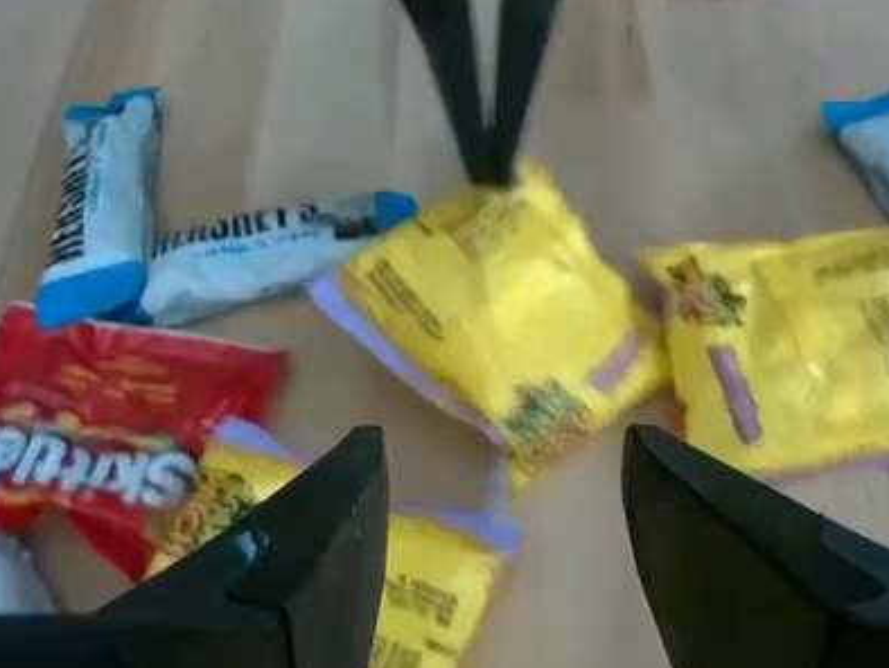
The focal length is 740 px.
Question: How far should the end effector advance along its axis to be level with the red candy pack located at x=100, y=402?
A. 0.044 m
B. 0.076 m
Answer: B.

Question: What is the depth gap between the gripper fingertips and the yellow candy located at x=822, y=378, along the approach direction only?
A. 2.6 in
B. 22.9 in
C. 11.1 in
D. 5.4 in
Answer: A.

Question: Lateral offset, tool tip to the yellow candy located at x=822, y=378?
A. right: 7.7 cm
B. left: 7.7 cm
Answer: A.

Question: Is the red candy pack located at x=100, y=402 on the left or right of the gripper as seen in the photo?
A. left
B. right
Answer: A.

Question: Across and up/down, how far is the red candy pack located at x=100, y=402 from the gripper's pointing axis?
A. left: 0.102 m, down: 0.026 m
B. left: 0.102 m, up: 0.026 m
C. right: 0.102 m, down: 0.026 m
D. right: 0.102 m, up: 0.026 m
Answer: A.

